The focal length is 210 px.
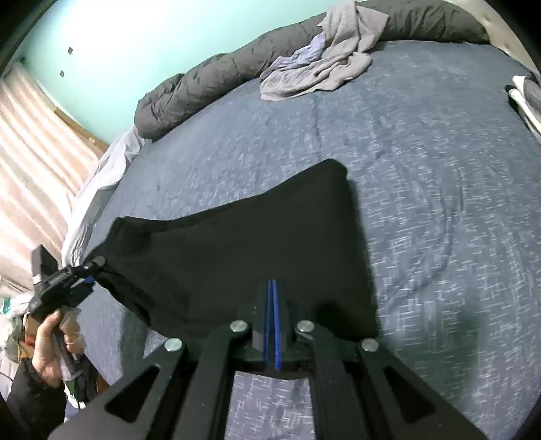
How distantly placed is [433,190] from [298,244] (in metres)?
0.181

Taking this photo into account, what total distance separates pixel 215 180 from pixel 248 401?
1.234 ft

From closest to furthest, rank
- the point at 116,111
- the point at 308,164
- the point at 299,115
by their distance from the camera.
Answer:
the point at 308,164
the point at 299,115
the point at 116,111

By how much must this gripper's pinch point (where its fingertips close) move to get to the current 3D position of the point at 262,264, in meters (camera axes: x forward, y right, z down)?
(0.075, -0.009, -0.002)

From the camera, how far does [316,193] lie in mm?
214

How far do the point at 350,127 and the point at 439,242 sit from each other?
0.774 feet

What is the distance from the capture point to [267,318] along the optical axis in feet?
0.280

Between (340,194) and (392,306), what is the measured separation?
126mm

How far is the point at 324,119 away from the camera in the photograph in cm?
34.5

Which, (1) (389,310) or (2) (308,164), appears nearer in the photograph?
(1) (389,310)

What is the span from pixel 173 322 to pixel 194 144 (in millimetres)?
537

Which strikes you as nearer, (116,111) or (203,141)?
(203,141)

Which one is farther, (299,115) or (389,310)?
(299,115)

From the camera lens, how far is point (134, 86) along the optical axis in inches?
38.36

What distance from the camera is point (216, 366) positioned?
0.182ft

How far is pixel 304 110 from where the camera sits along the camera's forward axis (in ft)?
1.294

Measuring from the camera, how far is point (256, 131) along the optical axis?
434 millimetres

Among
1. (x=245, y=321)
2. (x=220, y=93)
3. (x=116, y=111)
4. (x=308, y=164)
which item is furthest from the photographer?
(x=116, y=111)

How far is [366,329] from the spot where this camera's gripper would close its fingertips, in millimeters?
97

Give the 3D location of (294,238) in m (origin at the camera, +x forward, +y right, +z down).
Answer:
(0.203, 0.024, 0.009)

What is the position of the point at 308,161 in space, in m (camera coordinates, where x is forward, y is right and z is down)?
(0.306, 0.060, -0.106)

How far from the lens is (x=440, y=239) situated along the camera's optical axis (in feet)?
0.535

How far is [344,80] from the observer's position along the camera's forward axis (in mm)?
384

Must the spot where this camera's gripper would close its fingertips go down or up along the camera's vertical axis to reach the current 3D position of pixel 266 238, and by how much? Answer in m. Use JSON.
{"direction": "up", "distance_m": 0.028}

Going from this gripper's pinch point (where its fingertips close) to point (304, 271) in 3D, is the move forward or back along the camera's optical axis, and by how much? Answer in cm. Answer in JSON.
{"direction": "forward", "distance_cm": 5.3}

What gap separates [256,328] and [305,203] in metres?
0.160

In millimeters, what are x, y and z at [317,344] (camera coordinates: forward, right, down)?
(67, 18, 43)
